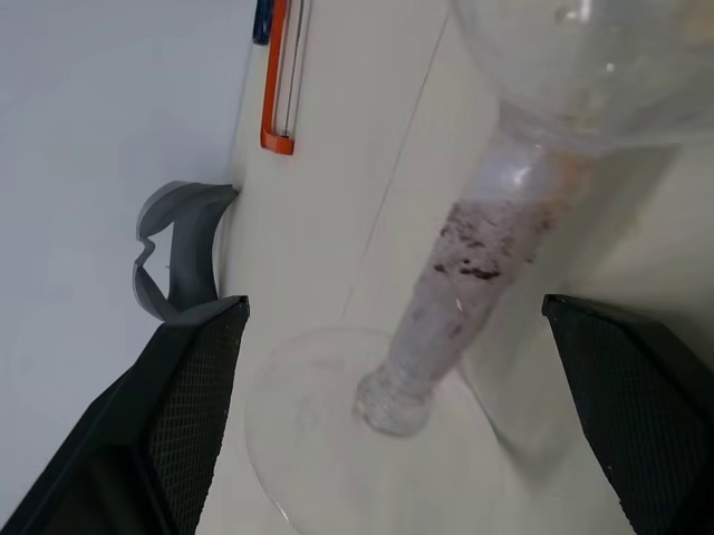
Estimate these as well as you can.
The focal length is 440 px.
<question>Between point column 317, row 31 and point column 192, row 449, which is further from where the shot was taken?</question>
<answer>point column 317, row 31</answer>
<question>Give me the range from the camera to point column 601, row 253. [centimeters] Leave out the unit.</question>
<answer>9.0</answer>
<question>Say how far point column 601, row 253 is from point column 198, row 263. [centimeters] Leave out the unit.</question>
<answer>47.1</answer>
